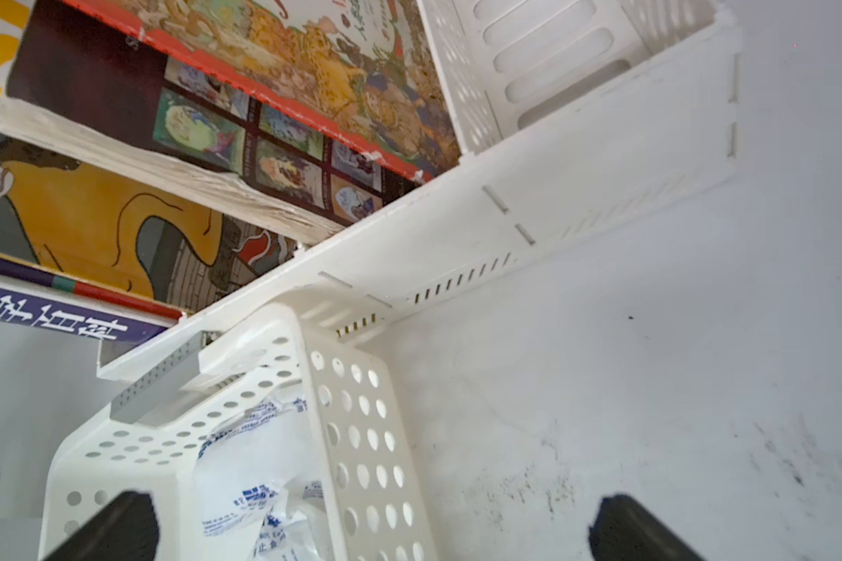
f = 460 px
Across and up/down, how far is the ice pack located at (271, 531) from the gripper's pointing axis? 46 millimeters left and 123 millimeters down.
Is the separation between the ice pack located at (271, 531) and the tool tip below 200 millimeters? Yes.
